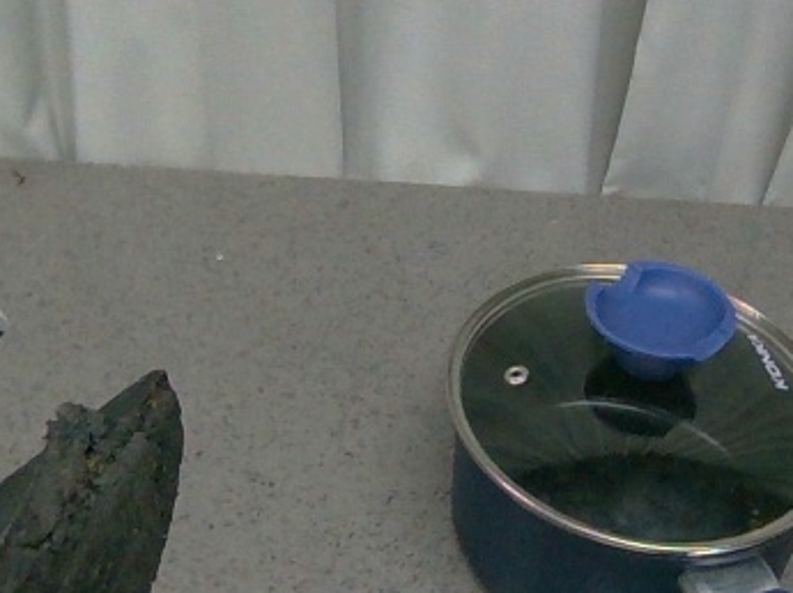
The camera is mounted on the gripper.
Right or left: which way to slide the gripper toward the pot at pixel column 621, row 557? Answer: right
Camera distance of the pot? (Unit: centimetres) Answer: 33.2
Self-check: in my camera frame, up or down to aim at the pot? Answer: down
